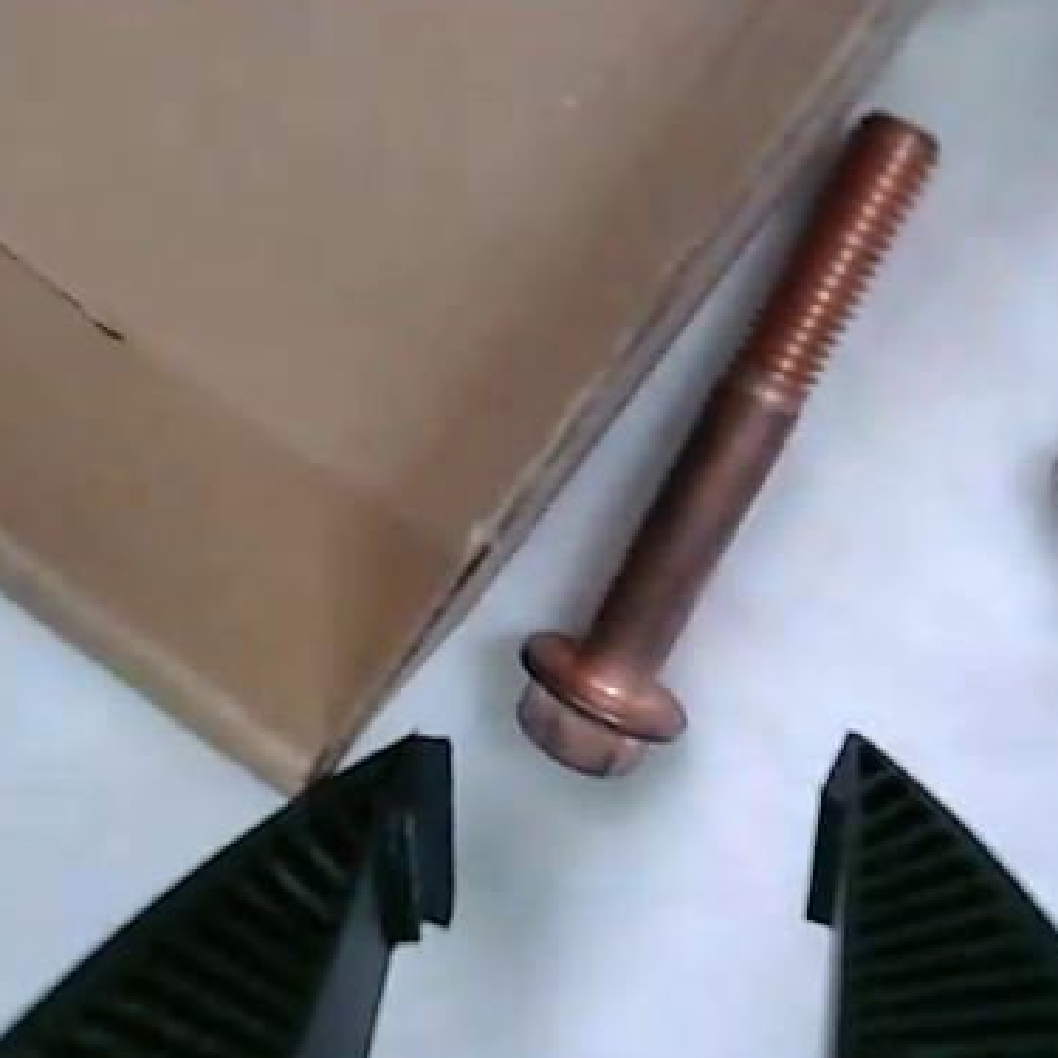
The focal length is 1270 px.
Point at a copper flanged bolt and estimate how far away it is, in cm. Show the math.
Pixel: (599, 703)
Edge pixels: (569, 766), (826, 186)
Size in the image = √((826 − 569)² + (766 − 186)²) = 634 px
Real size ≈ 6.8 cm
Distance from the camera = focal length × real size ÷ size in the image = 1270 × 6.8 ÷ 634 = 13.6 cm
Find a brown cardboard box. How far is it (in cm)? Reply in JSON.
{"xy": [215, 266], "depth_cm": 15.1}
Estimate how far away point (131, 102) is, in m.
0.148
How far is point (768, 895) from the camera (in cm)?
16.1
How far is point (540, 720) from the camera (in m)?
0.147
